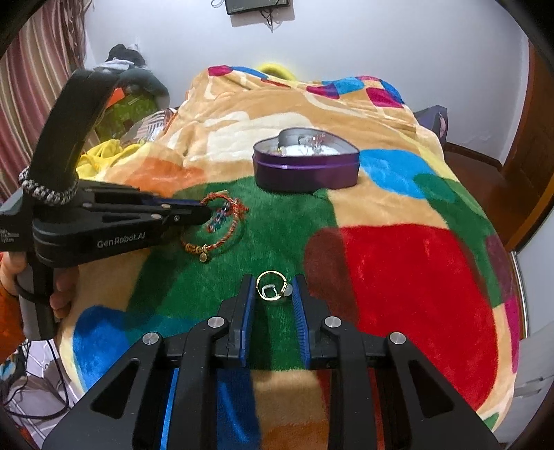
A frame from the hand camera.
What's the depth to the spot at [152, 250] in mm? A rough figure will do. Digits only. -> 154
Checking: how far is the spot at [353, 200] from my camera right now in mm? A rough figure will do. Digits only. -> 170
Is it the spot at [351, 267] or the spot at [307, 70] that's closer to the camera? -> spot at [351, 267]
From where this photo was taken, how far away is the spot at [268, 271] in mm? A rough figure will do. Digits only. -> 136
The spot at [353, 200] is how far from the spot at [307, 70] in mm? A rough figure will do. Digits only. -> 1401
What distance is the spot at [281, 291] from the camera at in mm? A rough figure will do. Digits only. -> 125
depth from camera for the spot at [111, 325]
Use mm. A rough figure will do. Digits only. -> 105
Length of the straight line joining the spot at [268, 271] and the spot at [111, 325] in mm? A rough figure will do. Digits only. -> 118
